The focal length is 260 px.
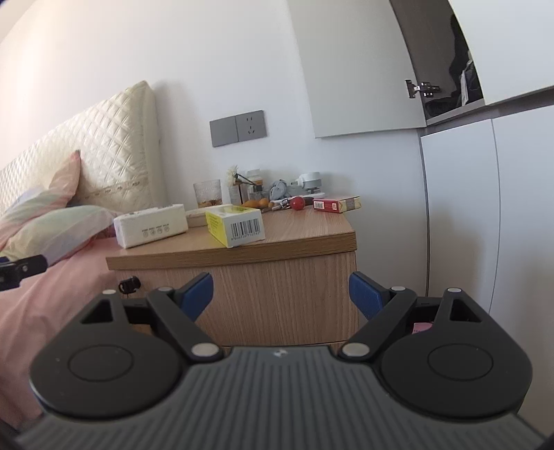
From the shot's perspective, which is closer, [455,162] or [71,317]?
[71,317]

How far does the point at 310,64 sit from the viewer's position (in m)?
0.665

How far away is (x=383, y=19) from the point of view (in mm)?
599

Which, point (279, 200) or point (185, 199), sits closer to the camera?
point (279, 200)

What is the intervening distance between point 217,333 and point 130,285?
0.160m

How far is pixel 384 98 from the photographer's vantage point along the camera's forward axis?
0.656 m

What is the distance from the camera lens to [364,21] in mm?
610

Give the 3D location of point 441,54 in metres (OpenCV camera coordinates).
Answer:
(0.520, -0.520, 0.594)

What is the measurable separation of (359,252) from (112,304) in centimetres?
76.6

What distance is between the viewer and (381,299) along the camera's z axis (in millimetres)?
96

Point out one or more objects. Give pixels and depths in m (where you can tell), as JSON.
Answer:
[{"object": "key", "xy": [129, 286], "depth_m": 0.349}, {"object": "red ball", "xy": [297, 203], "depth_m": 0.538}, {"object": "white tissue pack", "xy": [151, 225], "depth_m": 0.424}, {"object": "glass", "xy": [207, 194]}, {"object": "yellow box", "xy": [235, 225], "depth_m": 0.313}, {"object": "wooden nightstand", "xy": [284, 246], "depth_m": 0.314}]

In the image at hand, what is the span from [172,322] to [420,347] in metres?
0.070

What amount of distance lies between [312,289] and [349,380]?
290mm

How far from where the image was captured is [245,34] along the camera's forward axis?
683 mm

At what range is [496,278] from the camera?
1.227 feet

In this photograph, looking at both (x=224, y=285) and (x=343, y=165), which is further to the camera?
(x=343, y=165)

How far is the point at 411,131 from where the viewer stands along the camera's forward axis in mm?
686

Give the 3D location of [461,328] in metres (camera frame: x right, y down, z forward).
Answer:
(0.052, 0.033, 0.056)
